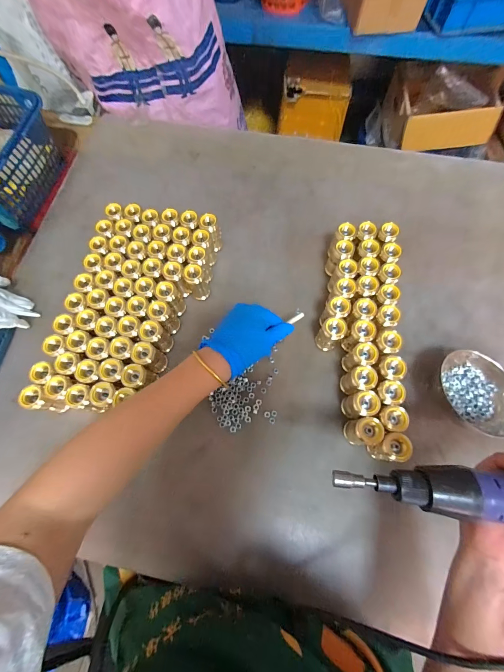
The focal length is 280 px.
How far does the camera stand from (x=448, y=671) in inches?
8.31

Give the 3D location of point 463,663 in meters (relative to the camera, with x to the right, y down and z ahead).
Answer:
(0.158, 0.245, 0.206)

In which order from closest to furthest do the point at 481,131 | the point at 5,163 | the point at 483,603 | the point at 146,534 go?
the point at 483,603, the point at 146,534, the point at 5,163, the point at 481,131

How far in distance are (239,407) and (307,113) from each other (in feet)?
3.643

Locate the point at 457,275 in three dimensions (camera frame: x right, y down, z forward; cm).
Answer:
(33.8, -9.9, 45.2)

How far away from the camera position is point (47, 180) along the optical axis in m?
0.515

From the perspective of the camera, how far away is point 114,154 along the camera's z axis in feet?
1.807

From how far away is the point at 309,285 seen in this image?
46.4 cm

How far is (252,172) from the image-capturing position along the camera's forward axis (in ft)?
1.755

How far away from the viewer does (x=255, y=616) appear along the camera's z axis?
0.958 feet

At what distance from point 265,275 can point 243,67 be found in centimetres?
112.5

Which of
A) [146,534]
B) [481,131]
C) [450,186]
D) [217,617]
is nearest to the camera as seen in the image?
[217,617]

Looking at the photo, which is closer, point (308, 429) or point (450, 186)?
point (308, 429)

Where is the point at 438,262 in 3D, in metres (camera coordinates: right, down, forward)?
(0.313, -0.124, 0.462)

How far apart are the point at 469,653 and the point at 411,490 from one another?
12.1 cm

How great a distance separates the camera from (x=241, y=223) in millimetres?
487

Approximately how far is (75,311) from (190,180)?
32.7 centimetres

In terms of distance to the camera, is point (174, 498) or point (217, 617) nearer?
point (217, 617)

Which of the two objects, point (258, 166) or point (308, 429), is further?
point (258, 166)

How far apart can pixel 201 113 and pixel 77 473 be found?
68.5cm

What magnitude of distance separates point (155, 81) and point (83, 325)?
1.690 ft

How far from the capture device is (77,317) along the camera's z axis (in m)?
0.391

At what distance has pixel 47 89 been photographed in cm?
71.3
